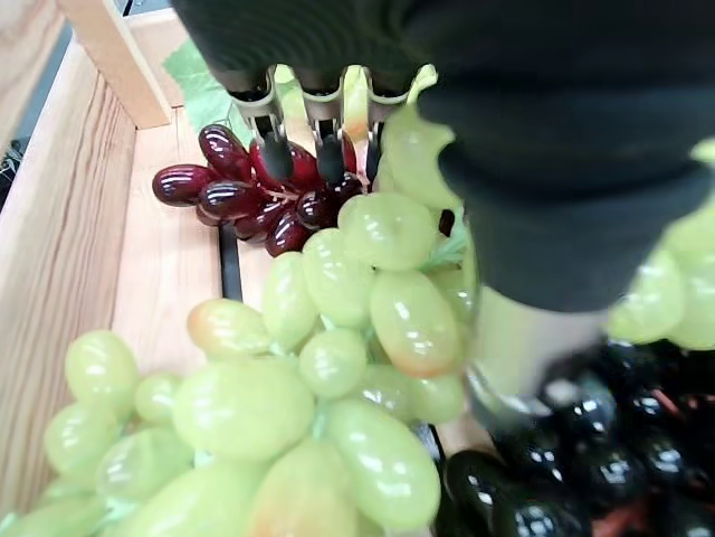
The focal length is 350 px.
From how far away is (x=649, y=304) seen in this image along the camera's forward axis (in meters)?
0.087

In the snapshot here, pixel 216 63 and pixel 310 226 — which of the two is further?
pixel 310 226

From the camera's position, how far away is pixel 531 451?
106mm

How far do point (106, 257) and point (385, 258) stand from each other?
0.176 meters

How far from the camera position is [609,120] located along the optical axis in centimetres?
4.2

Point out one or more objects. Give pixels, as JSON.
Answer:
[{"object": "green grapes", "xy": [364, 290]}]

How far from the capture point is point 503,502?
9.1 centimetres

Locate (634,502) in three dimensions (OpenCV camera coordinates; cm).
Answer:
(7.0, 5.6, 9.1)

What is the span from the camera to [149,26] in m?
0.231

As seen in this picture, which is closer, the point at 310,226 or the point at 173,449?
the point at 173,449

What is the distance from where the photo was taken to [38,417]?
0.121 metres

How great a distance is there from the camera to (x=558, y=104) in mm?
43

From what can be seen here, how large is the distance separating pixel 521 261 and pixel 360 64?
5.5 centimetres

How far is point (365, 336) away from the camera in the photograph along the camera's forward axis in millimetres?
98

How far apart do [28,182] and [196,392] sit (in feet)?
0.494

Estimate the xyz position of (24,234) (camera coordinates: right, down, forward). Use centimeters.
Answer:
(-13.4, -2.1, 13.7)

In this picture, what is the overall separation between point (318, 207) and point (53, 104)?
15.1 centimetres
